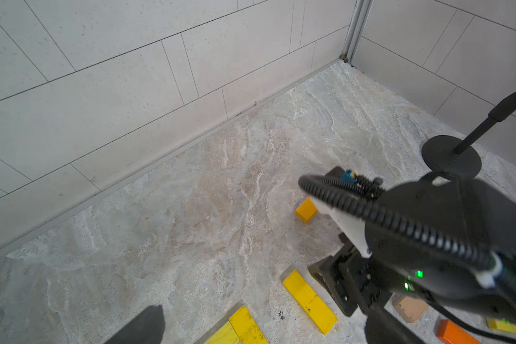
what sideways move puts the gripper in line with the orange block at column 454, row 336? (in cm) Centering the tool tip on the orange block at column 454, row 336 calls for a sideways translation of 28.1cm right.
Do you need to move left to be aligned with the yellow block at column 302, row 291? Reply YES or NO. NO
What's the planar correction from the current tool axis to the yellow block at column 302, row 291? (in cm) Aligning the claw with the yellow block at column 302, row 291 in the gripper frame takes 5.9cm right and 19.7cm down.
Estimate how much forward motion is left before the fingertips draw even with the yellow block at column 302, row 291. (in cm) Along where the gripper points, the separation between its tips and the yellow block at column 302, row 291 is 17.0cm.
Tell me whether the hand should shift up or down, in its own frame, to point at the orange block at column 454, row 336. For pointing at the orange block at column 454, row 336, the required vertical shift in gripper coordinates is down.
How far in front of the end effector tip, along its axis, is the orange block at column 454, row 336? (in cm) The approach-axis offset between the TCP and the orange block at column 454, row 336 is 12.6cm.
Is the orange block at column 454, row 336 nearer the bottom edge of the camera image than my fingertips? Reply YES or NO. YES.
